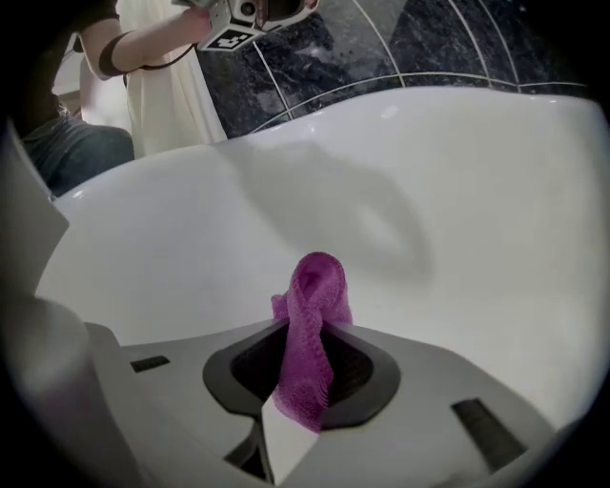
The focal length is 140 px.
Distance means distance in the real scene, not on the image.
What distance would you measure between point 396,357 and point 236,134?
1.425ft

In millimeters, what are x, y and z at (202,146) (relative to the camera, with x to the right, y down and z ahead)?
(-224, -212, 227)

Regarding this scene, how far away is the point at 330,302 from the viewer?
10.1 centimetres

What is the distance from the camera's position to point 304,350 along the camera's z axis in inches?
3.01

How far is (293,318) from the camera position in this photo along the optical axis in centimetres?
9.1

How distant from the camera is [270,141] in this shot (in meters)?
0.221

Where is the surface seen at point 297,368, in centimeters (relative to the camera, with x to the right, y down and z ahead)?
(-0.6, 7.5, 7.2)

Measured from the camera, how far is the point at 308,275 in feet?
0.357

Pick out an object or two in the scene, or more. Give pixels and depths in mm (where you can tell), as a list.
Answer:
- cloth (310, 314): 89 mm
- white wall (457, 219)

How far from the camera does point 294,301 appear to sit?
9.6cm

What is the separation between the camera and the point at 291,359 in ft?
0.253

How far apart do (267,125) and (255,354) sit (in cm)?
37.4

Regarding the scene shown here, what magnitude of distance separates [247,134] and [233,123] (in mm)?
50

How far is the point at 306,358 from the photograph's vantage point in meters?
0.074
